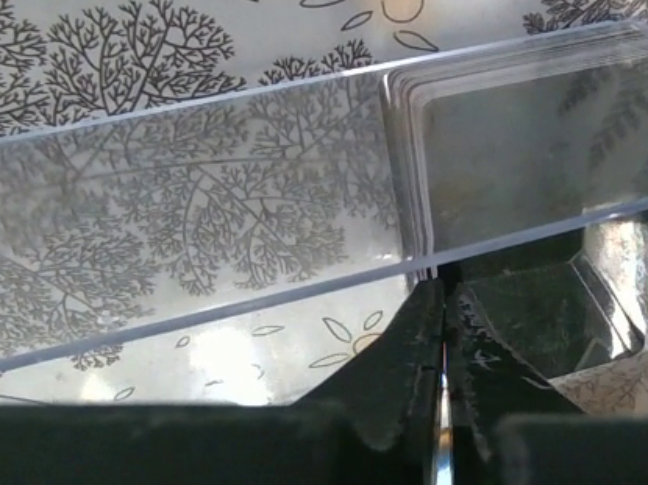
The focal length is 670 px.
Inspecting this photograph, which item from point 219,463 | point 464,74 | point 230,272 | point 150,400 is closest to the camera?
point 219,463

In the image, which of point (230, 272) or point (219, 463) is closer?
point (219, 463)

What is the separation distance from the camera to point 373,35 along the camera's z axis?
5.10 inches

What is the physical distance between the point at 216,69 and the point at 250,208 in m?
0.032

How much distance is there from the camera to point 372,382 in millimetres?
88

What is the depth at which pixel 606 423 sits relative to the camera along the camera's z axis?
32mm

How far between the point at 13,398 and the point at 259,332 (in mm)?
58

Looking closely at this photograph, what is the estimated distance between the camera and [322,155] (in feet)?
0.472

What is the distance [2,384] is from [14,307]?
23 millimetres

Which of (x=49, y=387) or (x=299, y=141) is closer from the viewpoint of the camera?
(x=299, y=141)

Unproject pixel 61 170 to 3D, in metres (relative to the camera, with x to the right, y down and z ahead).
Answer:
(-0.049, -0.014, 0.140)

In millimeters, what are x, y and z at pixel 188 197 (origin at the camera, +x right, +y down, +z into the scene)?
(-27, -10, 147)

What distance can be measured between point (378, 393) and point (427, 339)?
23mm

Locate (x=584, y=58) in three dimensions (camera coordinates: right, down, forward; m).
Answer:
(0.053, -0.038, 0.129)

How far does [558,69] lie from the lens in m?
0.128

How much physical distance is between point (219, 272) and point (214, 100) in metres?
0.042

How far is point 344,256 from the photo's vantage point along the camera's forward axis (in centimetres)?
16.0

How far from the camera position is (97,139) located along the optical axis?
0.449ft

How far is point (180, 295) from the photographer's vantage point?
0.161 m

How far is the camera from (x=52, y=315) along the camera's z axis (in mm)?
161

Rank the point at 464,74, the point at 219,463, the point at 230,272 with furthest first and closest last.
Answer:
the point at 230,272 > the point at 464,74 > the point at 219,463

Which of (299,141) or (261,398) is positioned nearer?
(299,141)
